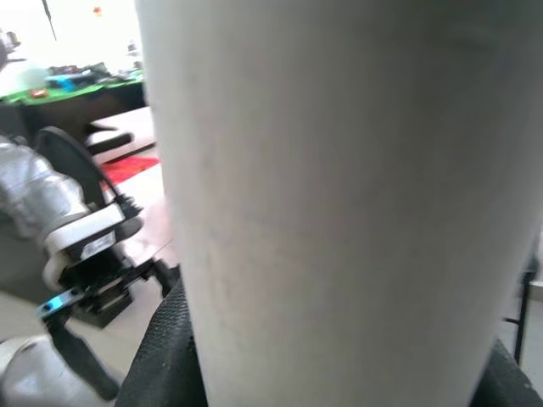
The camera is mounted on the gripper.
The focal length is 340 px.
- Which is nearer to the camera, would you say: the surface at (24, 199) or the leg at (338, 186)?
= leg at (338, 186)
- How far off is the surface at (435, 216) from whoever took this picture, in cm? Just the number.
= 5.0
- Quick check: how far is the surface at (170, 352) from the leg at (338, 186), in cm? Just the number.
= 4.6
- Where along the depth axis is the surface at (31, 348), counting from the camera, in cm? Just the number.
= 31.1
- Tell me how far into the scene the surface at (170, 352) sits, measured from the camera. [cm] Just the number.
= 6.5
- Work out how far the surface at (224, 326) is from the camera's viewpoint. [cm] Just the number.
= 6.2
